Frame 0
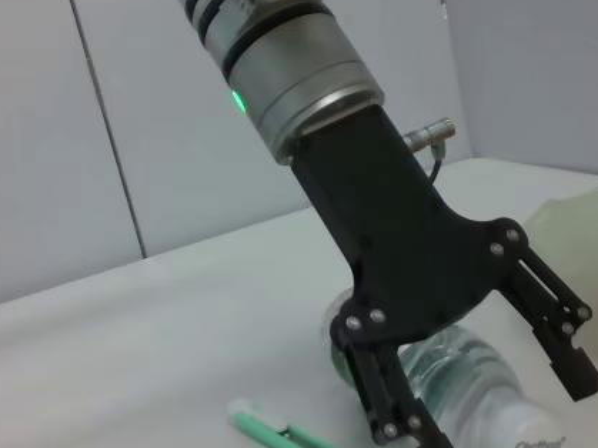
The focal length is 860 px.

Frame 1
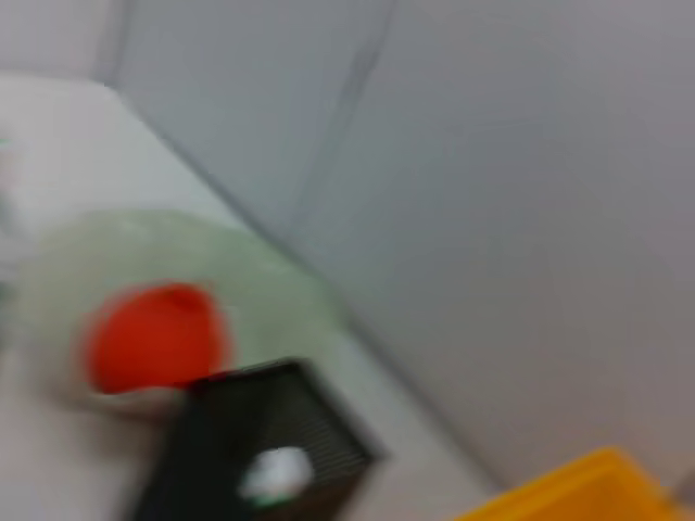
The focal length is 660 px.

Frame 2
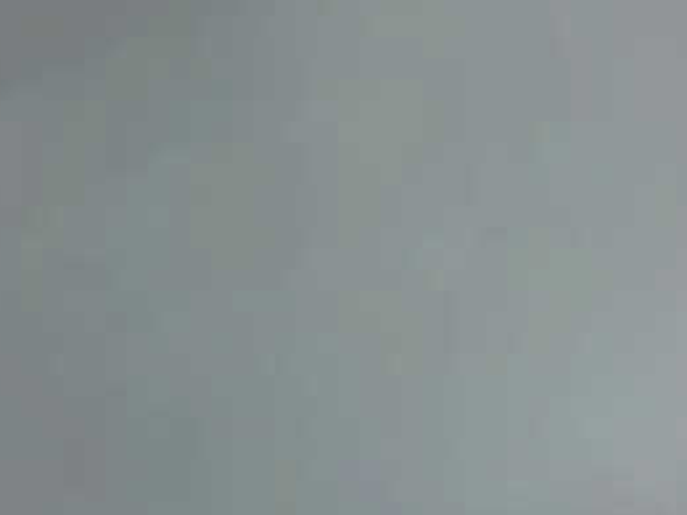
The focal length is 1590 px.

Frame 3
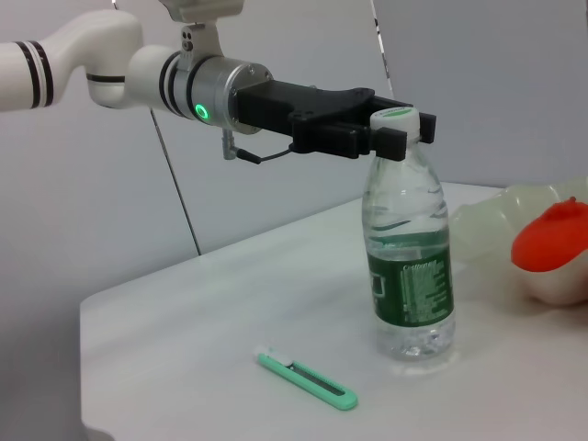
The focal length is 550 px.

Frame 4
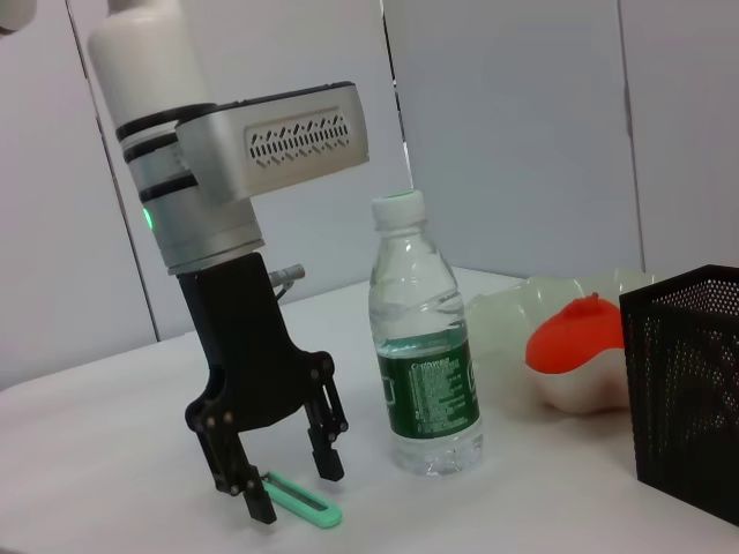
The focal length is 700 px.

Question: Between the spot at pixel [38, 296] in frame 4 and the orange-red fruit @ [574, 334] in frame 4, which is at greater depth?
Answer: It's the spot at pixel [38, 296] in frame 4.

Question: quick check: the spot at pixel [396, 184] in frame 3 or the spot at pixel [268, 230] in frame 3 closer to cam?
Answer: The spot at pixel [396, 184] in frame 3, it seems.

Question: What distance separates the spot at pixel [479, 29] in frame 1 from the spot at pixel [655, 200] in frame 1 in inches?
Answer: The distance is about 7.1 inches.

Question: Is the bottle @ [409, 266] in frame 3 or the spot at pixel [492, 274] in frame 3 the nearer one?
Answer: The bottle @ [409, 266] in frame 3.

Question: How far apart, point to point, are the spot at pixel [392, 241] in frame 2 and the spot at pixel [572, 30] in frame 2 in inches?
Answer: I'd say 2.2 inches.

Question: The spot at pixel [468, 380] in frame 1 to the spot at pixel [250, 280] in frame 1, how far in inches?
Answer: That's roughly 7.4 inches.

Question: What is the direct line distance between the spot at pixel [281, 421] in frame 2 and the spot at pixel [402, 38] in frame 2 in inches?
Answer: ~3.0 inches

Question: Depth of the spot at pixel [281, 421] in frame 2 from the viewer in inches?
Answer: 10.6 inches or so.

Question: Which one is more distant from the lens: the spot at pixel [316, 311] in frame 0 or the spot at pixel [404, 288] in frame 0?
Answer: That would be the spot at pixel [316, 311] in frame 0.

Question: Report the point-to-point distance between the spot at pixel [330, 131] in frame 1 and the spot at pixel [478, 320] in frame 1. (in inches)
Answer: Looks like 8.8 inches.

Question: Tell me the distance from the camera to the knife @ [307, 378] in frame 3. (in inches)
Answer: Its depth is about 16.7 inches.

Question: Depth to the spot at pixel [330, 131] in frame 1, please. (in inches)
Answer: Roughly 23.6 inches from the viewpoint.

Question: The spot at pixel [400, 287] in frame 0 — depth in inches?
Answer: The camera is 13.2 inches from the spot at pixel [400, 287] in frame 0.

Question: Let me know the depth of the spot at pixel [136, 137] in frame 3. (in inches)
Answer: Roughly 33.2 inches.

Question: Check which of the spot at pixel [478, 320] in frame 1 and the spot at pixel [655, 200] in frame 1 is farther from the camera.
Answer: Probably the spot at pixel [478, 320] in frame 1.

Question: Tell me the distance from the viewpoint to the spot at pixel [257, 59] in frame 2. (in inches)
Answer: Looks like 11.6 inches.

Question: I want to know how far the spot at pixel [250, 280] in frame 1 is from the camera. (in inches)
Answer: Depth: 20.4 inches.

